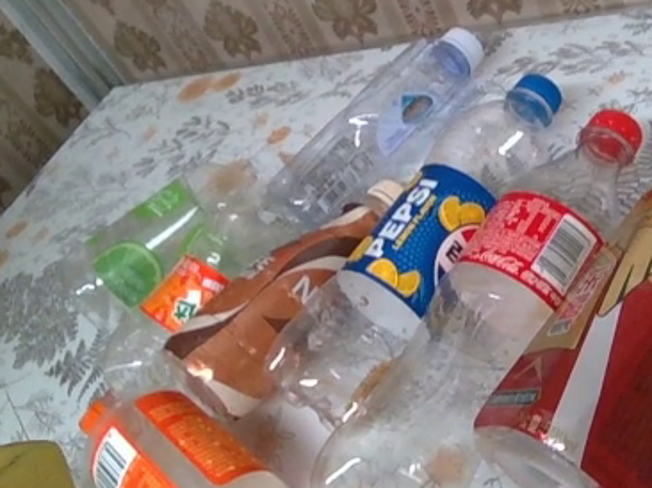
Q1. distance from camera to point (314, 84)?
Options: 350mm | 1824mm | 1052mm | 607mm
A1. 607mm

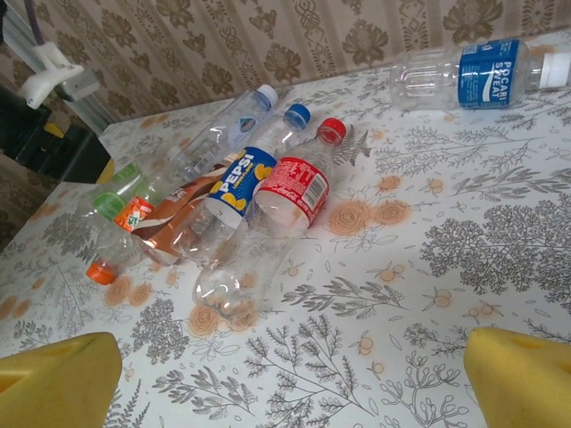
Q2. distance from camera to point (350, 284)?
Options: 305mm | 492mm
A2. 305mm

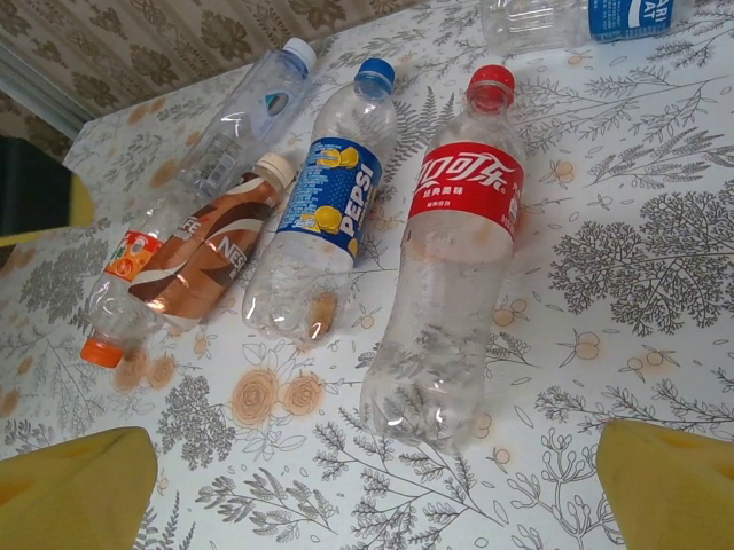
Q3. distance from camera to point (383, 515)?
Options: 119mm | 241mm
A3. 241mm

